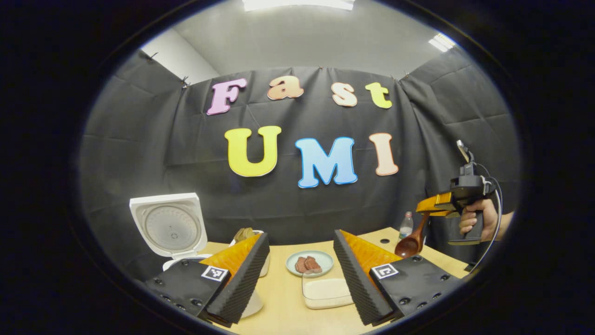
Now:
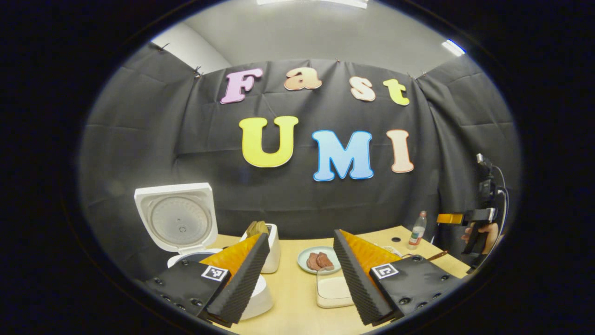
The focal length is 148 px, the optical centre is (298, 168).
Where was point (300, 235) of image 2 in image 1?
[289, 240]
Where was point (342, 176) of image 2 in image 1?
[326, 181]
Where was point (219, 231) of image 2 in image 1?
[208, 238]
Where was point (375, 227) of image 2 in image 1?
[364, 230]
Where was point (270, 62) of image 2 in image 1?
[254, 71]
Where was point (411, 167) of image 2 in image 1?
[395, 169]
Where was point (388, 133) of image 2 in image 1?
[371, 137]
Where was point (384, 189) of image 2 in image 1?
[369, 193]
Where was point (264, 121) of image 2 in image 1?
[248, 131]
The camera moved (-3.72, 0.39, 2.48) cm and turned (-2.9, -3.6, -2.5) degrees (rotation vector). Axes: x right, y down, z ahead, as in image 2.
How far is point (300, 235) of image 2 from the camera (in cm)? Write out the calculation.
Same point in image 1: (289, 240)
Lens distortion: too large to triangulate
Estimated depth ≈ 84.6 cm
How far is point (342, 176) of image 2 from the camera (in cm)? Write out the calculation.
Same point in image 1: (326, 181)
Lens distortion: small
Corrected for the turn = (326, 181) rotated by (2.9, 3.6, 2.5) degrees = (335, 175)
Parallax in x = 335 − 342 = -7 px, too small to triangulate
Estimated depth ≈ 82.2 cm
